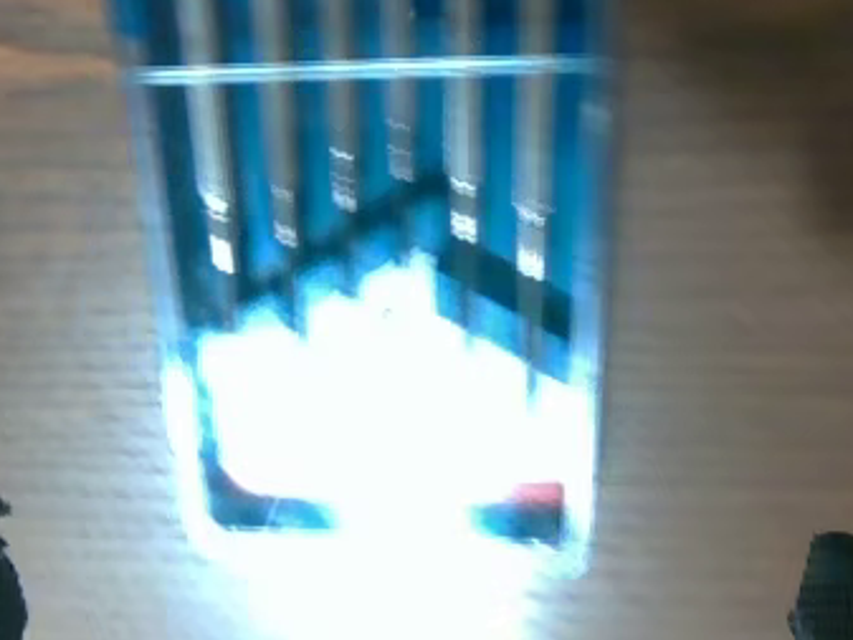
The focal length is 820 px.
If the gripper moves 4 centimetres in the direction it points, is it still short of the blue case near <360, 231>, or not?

yes

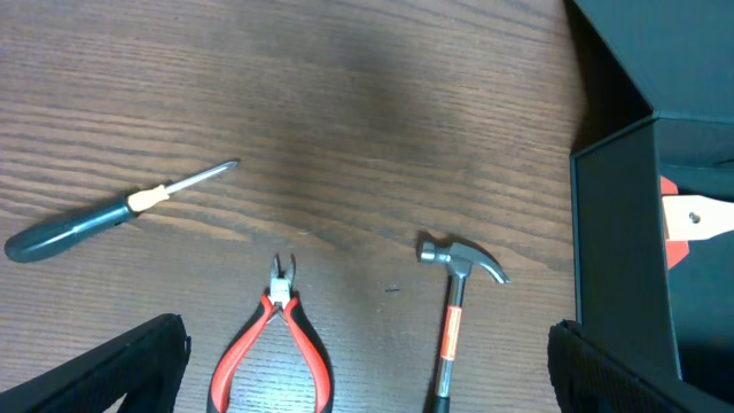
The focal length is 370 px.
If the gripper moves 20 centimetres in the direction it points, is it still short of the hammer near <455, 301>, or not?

no

